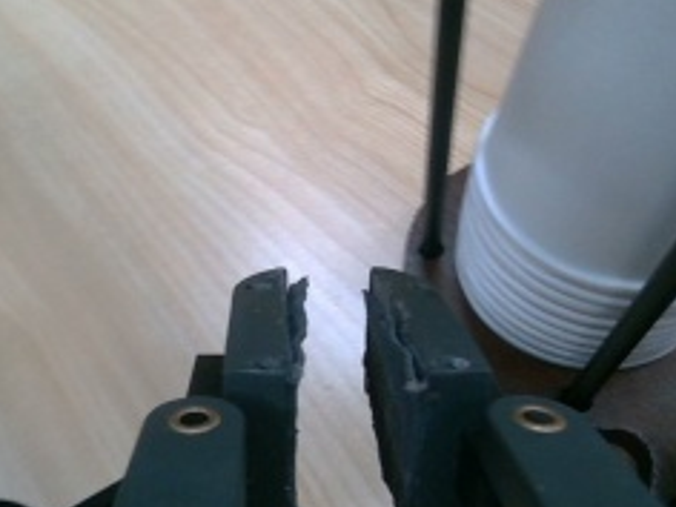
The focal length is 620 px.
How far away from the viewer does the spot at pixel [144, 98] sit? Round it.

Close to 11 inches.

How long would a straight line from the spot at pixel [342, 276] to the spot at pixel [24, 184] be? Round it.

It's about 6 inches.

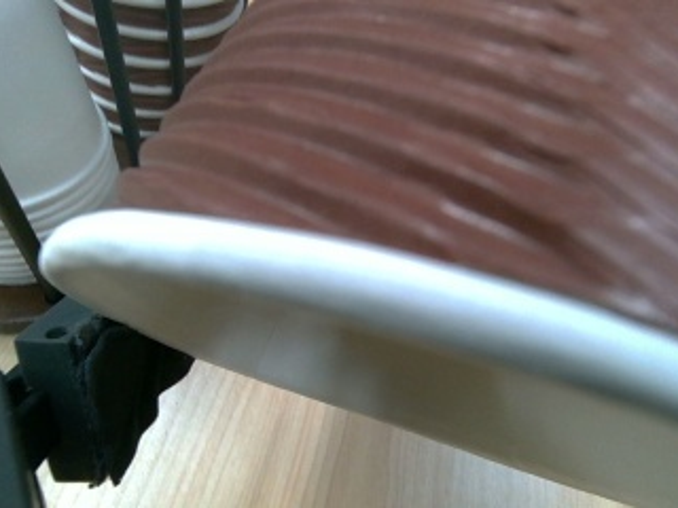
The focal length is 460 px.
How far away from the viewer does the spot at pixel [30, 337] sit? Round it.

Close to 3 inches.

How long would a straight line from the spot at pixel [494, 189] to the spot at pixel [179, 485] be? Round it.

It's about 7 inches.

